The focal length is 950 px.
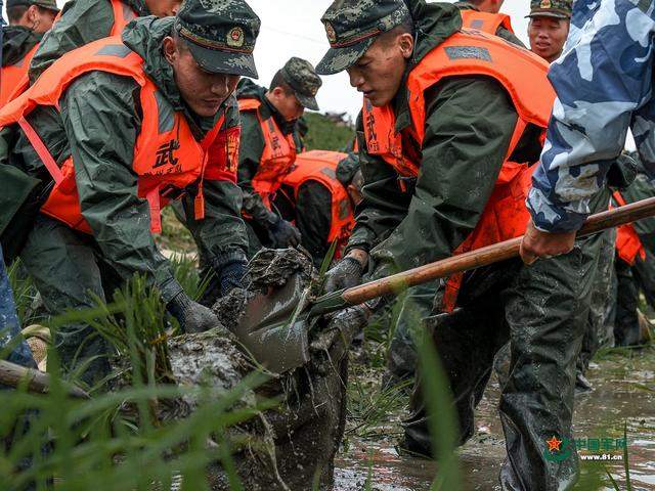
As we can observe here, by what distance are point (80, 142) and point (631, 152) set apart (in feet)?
18.4

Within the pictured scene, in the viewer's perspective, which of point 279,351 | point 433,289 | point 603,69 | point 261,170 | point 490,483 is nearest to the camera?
point 603,69

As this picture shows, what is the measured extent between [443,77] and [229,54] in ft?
3.00

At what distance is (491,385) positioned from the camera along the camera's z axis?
6586 millimetres

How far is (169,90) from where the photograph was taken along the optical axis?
3941 mm

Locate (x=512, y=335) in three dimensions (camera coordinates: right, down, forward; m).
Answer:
(0.72, 0.35, 3.70)

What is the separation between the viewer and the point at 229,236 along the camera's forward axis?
455 cm

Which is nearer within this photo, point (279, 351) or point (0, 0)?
point (0, 0)

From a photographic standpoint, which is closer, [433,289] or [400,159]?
[400,159]

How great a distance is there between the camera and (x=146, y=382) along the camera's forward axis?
2930 mm

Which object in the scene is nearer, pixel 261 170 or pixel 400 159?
pixel 400 159

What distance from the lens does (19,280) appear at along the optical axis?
519 cm

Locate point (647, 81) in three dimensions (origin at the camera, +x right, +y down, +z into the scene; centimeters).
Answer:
(89, -46, 266)

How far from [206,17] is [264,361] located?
143cm

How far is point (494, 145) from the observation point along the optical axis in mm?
3410

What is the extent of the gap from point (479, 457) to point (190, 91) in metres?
2.19

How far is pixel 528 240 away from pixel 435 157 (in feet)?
1.70

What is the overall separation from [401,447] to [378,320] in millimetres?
2479

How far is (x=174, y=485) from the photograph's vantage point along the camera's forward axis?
146 inches

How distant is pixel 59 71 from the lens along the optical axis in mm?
3930

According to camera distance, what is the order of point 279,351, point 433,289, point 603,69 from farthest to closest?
point 433,289 → point 279,351 → point 603,69

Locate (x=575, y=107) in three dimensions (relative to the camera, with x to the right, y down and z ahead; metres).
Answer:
(0.70, -0.39, 2.71)

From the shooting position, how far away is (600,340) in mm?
7797
